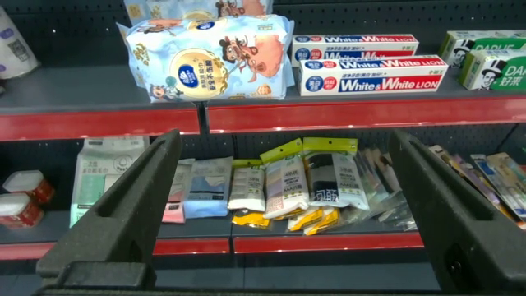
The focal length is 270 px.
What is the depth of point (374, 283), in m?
0.944
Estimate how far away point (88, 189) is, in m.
0.745
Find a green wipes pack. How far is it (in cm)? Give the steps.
Pixel: (494, 71)
Opposite edges: (492, 50), (492, 89)
Size in pixels = 89 - 50 = 39 px
True size ~ 5.8 cm
Distance = focal length * true size / size in pixels = 270 * 5.8 / 39 = 40.2 cm
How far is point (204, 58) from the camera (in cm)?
36.0
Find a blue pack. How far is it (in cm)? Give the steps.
Pixel: (218, 58)
Opposite edges: (137, 60), (286, 56)
Size in pixels = sqrt((286 - 137)**2 + (60 - 56)**2) = 149 px
True size ~ 20.1 cm
Distance = focal length * true size / size in pixels = 270 * 20.1 / 149 = 36.4 cm
